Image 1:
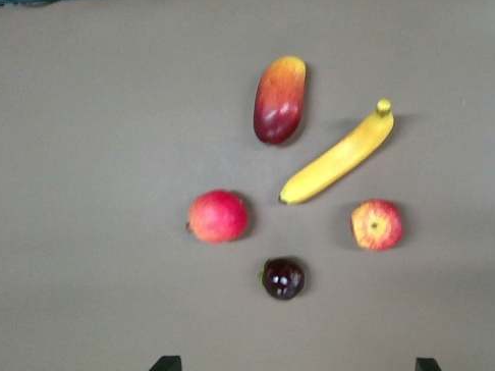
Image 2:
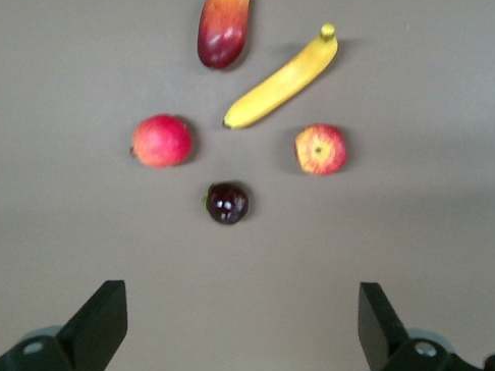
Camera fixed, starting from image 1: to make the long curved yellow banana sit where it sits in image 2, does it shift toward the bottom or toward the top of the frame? Toward the top
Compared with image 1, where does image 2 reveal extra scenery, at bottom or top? Bottom
